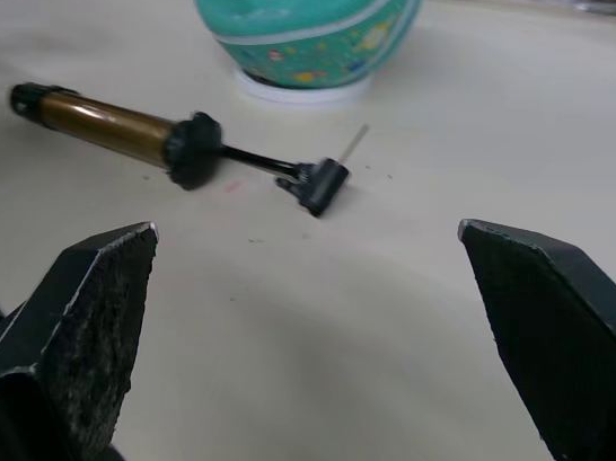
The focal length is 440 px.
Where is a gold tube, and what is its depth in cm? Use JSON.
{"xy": [137, 134], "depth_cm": 27.7}
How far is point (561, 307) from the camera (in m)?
0.07
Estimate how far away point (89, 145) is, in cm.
31.6
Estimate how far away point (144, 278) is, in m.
0.10
